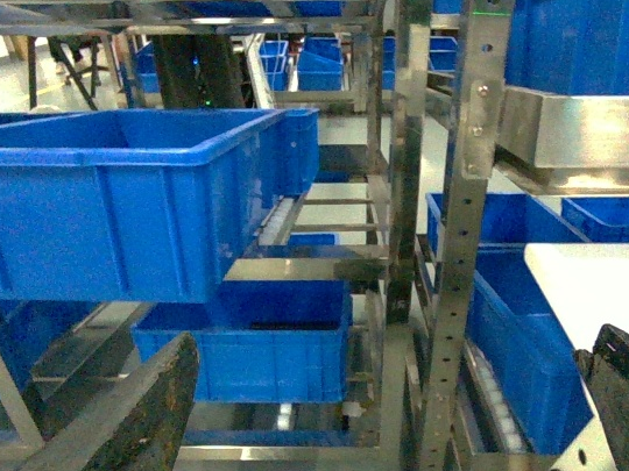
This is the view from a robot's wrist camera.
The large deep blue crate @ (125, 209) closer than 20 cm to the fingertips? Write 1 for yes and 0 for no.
0
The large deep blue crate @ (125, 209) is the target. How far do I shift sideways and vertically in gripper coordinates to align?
23.8 cm to the left and 14.1 cm down
